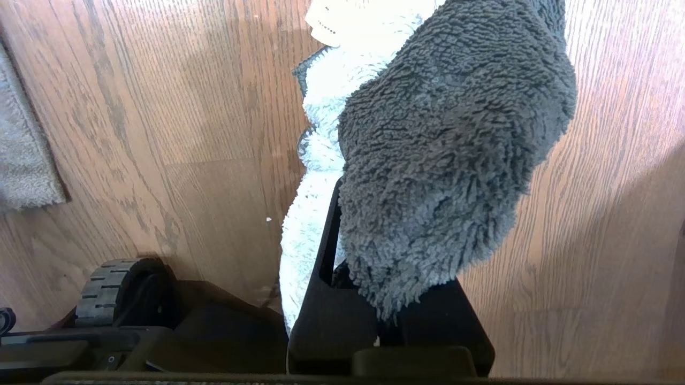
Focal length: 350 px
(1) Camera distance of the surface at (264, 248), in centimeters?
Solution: 53.1 cm
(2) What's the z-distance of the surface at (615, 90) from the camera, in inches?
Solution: 17.5 in
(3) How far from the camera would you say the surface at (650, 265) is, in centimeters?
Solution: 55.6 cm
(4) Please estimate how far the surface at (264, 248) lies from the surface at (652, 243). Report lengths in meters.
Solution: 0.624 m
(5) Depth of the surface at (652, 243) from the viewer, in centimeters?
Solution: 54.0 cm
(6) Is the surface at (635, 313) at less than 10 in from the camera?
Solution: no
